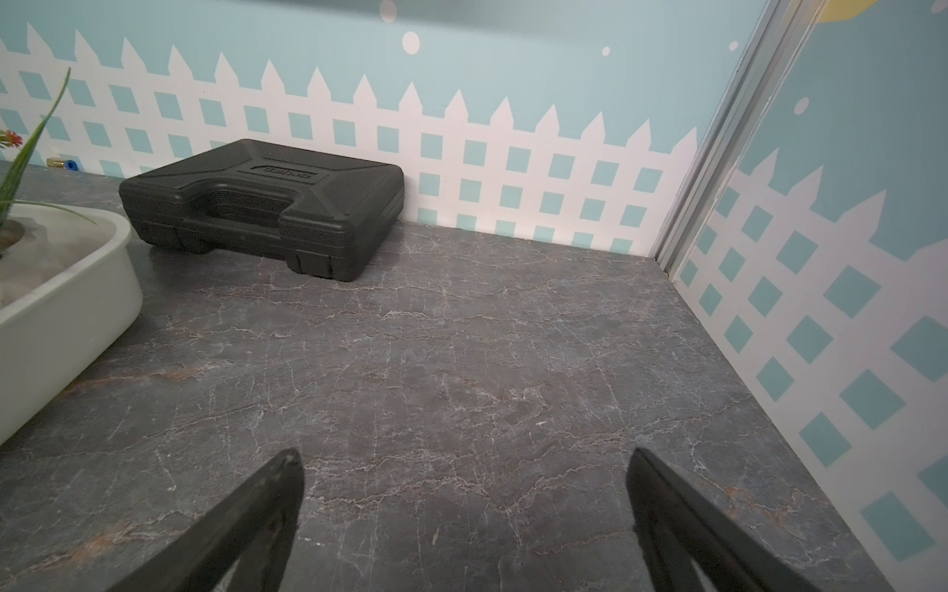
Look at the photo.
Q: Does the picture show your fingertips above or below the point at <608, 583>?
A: above
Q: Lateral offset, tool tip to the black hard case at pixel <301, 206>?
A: left: 16.3 cm
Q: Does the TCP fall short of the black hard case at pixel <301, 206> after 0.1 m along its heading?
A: yes
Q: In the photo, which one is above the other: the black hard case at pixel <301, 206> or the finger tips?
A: the black hard case at pixel <301, 206>
